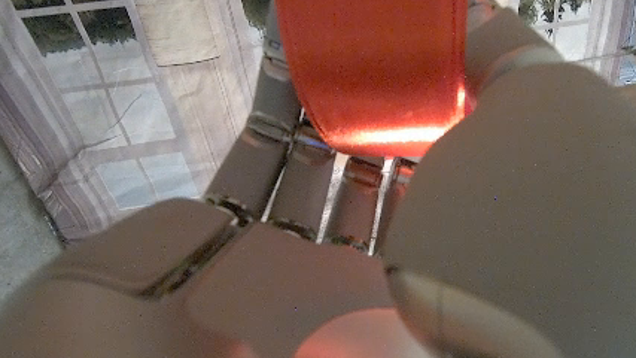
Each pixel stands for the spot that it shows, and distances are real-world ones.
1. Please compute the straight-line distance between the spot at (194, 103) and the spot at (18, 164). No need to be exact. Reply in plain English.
37 cm
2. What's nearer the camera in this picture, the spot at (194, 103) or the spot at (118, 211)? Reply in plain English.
The spot at (194, 103) is closer.
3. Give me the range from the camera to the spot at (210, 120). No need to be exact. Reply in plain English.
72 cm.
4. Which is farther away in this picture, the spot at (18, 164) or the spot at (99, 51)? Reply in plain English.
The more distant is the spot at (18, 164).
